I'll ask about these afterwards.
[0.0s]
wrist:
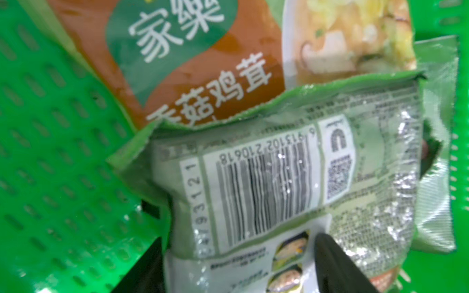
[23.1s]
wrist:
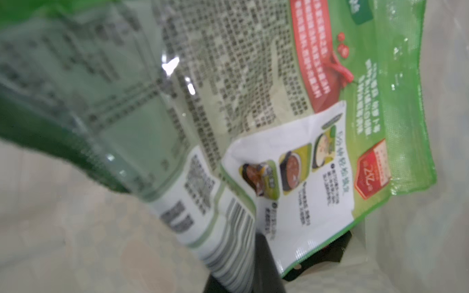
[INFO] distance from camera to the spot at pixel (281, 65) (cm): 7.5
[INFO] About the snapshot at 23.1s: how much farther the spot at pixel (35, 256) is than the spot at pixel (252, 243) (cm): 6.6
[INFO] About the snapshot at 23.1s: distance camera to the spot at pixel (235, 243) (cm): 7.2
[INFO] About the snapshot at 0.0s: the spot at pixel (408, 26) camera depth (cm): 9.2
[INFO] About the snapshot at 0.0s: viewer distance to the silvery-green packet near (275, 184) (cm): 7.3
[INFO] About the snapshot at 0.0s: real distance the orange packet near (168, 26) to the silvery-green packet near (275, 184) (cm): 5.6
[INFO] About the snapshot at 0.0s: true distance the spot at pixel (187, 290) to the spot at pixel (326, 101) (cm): 7.3
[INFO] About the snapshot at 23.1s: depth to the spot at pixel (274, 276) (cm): 7.6
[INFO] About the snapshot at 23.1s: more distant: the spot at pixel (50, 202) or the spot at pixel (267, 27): spot at pixel (50, 202)
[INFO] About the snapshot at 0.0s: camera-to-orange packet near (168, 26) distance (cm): 6.7
